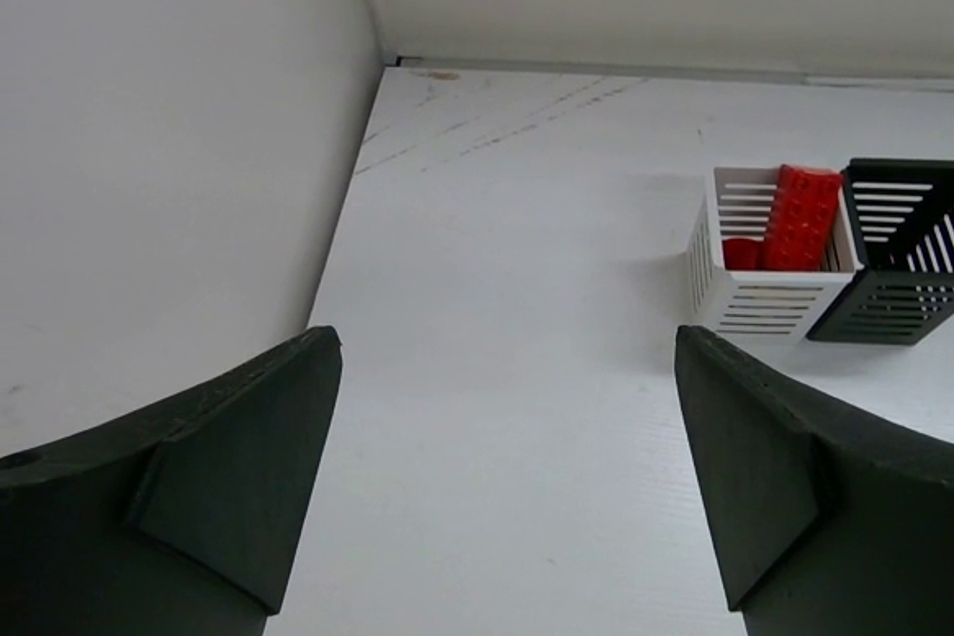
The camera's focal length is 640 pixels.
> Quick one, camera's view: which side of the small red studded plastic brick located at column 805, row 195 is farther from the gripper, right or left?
Right
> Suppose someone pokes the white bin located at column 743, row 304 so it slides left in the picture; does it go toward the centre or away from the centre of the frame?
Toward the centre
